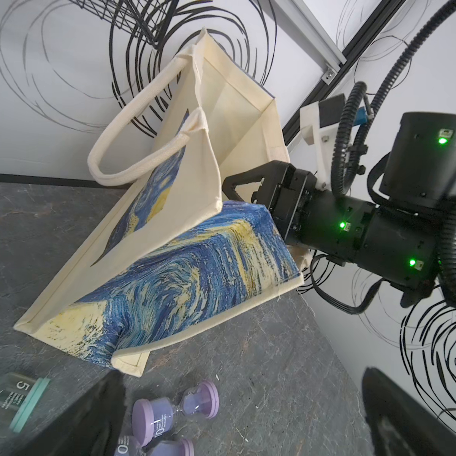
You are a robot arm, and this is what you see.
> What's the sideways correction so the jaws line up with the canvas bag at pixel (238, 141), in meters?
0.007m left
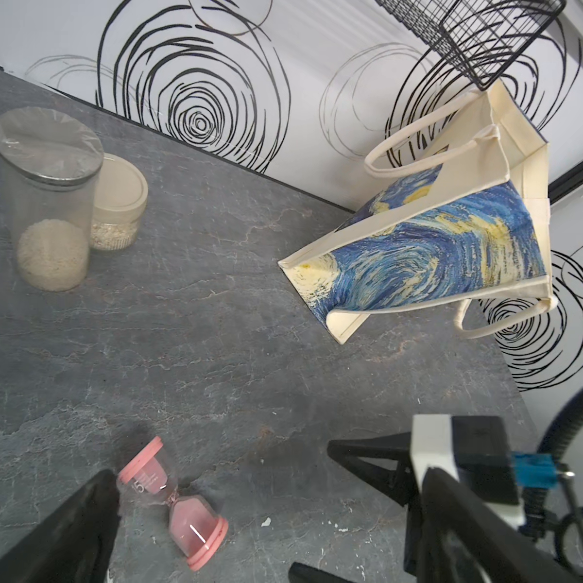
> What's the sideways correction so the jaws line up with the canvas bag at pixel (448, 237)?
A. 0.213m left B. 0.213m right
B.
